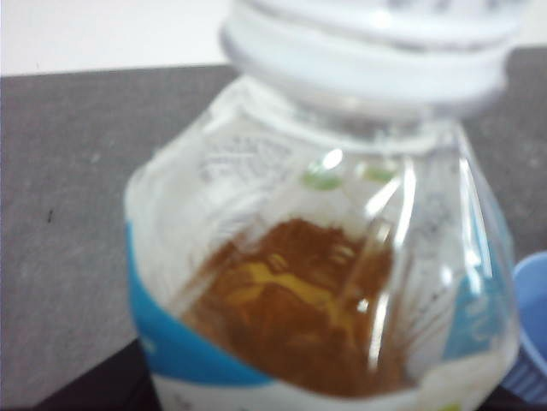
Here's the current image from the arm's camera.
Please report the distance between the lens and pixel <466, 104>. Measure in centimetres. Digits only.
53.1

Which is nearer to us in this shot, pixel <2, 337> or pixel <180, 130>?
pixel <2, 337>

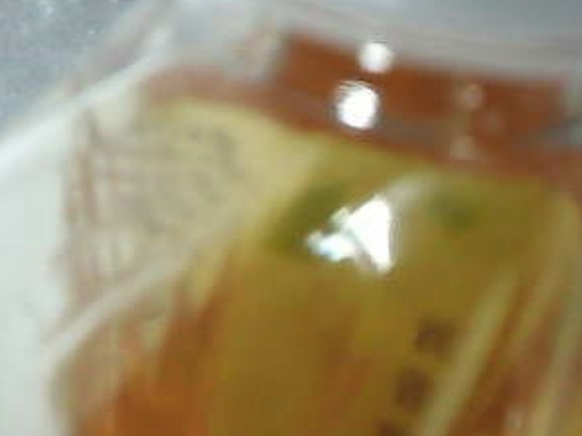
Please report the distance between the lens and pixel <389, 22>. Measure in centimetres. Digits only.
23.8

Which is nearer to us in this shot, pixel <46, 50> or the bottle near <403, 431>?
bottle near <403, 431>

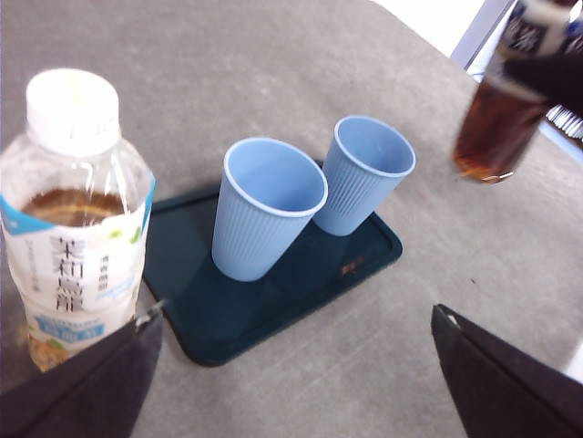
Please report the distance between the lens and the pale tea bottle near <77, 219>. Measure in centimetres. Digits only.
16.5

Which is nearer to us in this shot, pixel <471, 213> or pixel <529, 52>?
pixel <529, 52>

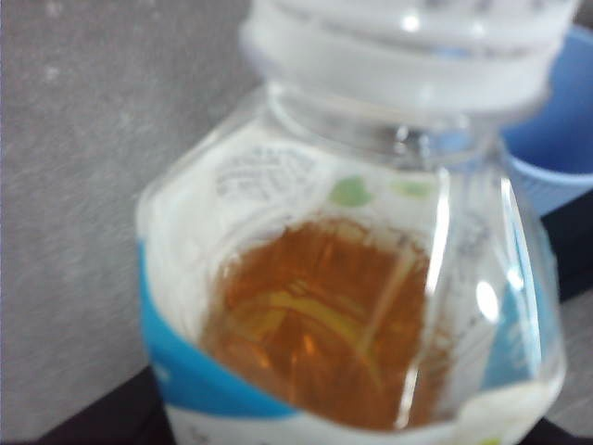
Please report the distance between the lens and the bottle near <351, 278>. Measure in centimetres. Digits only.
17.1

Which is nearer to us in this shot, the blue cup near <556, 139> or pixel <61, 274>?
blue cup near <556, 139>

